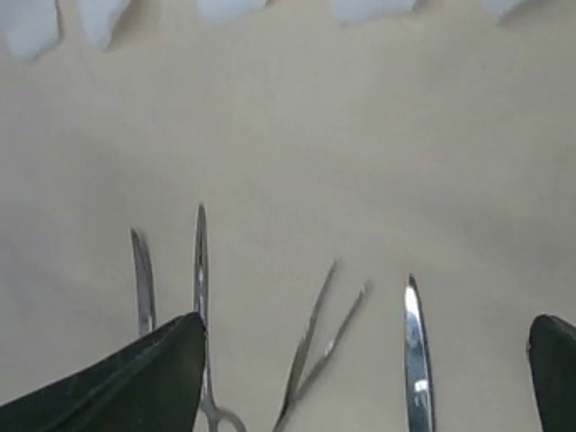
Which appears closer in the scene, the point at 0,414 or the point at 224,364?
the point at 0,414

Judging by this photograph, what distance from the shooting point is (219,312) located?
12.06 inches

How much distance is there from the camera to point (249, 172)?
11.04 inches

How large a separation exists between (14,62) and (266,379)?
242mm

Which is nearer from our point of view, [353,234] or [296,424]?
[353,234]

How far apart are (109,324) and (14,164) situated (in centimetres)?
12.1

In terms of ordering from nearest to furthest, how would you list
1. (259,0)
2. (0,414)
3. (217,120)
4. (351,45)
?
(0,414) → (351,45) → (259,0) → (217,120)

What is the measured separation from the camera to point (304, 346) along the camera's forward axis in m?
0.27

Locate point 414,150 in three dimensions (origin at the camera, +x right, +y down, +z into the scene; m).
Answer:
(0.044, -0.022, 0.224)

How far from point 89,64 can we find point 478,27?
216mm

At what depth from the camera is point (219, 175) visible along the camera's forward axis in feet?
0.96

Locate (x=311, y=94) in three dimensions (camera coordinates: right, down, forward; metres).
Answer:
(0.009, -0.046, 0.252)

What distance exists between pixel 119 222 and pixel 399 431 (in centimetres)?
18.4

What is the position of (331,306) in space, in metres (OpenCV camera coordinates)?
(0.017, 0.036, 0.259)

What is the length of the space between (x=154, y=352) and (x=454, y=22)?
145 millimetres

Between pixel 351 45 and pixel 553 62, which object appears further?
pixel 351 45

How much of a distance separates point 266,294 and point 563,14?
16.2 centimetres

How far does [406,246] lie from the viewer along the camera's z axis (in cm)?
23.1

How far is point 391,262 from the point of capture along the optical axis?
23.7 centimetres

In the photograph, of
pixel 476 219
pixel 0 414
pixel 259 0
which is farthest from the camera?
pixel 259 0

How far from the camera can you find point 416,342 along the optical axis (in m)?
0.23

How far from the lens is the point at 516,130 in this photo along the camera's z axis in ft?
0.65

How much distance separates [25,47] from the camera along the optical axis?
1.268ft
